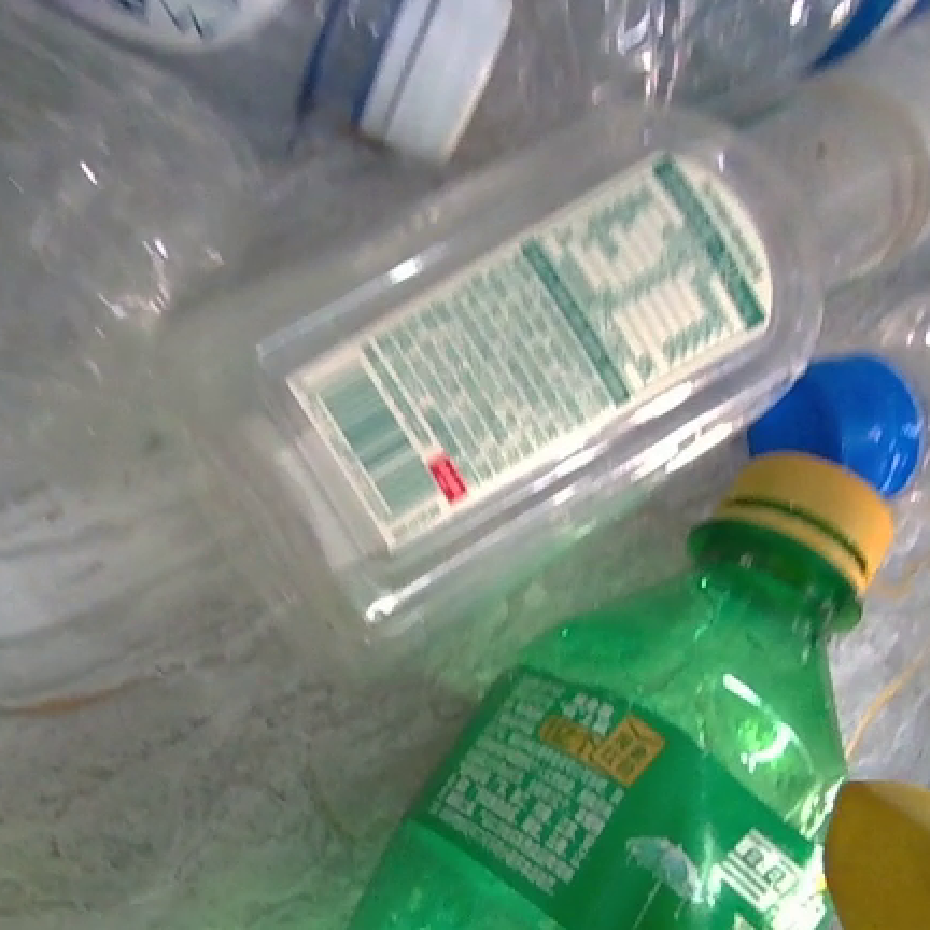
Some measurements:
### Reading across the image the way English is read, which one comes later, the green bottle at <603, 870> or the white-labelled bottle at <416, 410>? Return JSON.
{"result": "the green bottle"}

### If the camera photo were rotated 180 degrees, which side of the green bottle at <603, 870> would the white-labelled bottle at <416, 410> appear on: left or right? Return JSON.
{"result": "right"}

